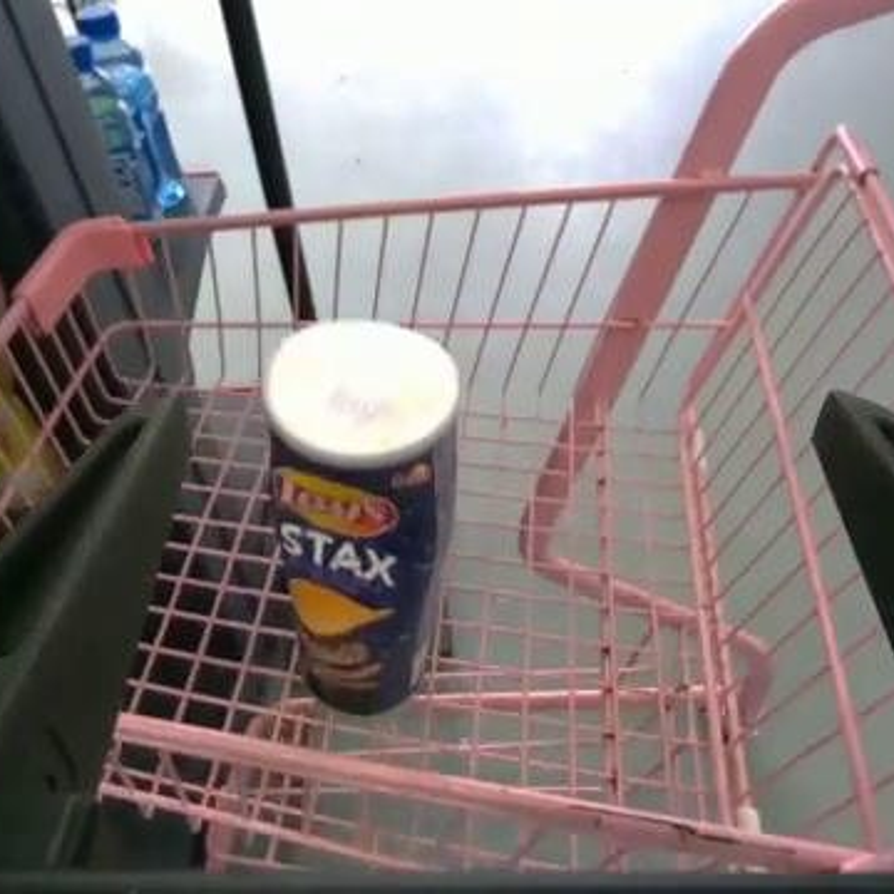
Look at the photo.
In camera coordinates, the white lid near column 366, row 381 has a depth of twenty-five centimetres.
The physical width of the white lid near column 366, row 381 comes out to six centimetres.
